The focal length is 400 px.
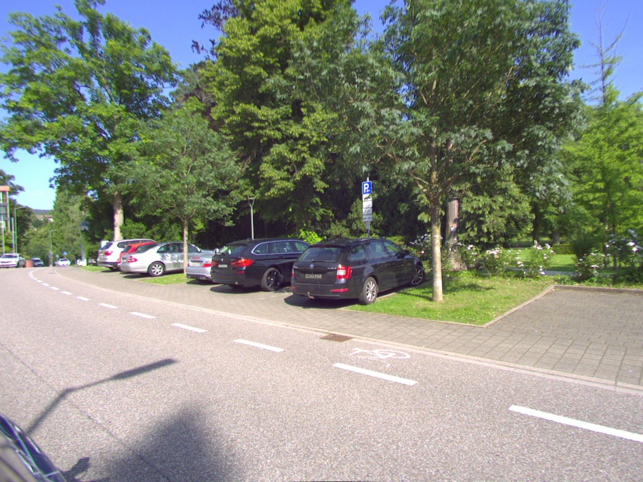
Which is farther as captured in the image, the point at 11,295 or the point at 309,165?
the point at 309,165

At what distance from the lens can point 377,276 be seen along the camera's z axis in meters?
9.11

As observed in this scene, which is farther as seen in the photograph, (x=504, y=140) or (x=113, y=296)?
(x=113, y=296)

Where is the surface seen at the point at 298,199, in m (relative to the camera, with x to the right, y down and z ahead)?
(-1.48, -2.60, 26.12)

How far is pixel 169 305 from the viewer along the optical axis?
10.7 meters

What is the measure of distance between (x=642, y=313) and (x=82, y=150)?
27.3 m

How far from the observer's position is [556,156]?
22.1 feet

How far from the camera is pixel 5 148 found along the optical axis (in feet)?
87.3

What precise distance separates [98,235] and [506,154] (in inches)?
1200

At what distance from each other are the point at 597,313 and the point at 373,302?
4.18m

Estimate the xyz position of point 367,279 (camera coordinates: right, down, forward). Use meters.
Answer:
(1.02, 0.82, 8.74)

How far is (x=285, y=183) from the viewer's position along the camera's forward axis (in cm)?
2259

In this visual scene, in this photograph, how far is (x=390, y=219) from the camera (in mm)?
26020

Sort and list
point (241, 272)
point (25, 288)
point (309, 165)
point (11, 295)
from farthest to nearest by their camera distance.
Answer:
point (309, 165) → point (25, 288) → point (11, 295) → point (241, 272)

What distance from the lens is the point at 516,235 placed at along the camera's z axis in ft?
65.6

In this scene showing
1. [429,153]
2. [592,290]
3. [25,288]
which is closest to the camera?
[429,153]

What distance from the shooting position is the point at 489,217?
19547 mm

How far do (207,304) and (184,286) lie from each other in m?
4.44

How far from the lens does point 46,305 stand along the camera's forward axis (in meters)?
10.8

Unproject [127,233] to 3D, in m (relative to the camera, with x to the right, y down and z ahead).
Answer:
(-13.85, -0.54, 29.36)

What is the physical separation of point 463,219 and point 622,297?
12.8 m

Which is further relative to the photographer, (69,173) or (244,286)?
(69,173)

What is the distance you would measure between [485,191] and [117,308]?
8.89 meters
